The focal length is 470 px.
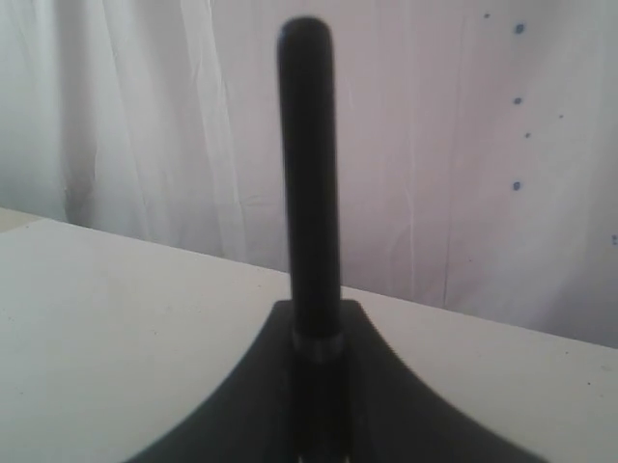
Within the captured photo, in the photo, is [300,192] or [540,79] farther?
[540,79]

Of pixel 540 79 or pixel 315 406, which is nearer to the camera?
pixel 315 406

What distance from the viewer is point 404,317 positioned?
59.1cm

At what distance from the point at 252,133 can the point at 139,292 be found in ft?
1.01

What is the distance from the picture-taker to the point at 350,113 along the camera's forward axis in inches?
27.18

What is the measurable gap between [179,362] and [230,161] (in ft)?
1.33

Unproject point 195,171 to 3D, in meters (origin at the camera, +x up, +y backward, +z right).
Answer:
(0.075, -0.893, -0.211)

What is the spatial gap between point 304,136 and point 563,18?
0.56 m

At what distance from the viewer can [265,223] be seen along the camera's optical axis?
2.775ft

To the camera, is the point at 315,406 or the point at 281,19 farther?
the point at 281,19

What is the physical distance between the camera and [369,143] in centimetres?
69.0

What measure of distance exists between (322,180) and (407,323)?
1.729ft

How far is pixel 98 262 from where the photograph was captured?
0.79 meters

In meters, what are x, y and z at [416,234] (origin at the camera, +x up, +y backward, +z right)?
(-0.035, -0.700, 0.160)

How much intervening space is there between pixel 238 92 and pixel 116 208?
456 millimetres

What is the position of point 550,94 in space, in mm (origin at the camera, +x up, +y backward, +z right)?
(136, -554, 280)

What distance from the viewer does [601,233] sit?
567 millimetres

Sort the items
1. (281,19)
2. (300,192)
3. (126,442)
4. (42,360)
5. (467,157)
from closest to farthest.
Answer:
(300,192), (126,442), (42,360), (467,157), (281,19)

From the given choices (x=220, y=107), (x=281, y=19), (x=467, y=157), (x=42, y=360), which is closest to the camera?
(x=42, y=360)

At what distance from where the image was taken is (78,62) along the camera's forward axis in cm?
96.3

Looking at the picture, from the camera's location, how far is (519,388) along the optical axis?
18.33 inches

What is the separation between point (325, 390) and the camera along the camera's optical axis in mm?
97

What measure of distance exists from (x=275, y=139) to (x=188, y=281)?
0.861 ft
